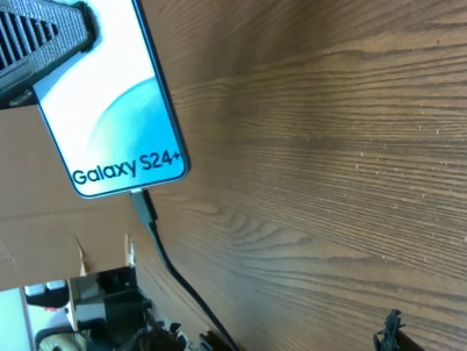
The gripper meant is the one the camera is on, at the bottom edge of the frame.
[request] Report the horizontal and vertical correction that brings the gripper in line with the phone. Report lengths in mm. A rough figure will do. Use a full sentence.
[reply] To aim the arm at the phone, jog it 97 millimetres to the left and 41 millimetres up.
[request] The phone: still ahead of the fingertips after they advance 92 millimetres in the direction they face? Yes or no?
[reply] yes
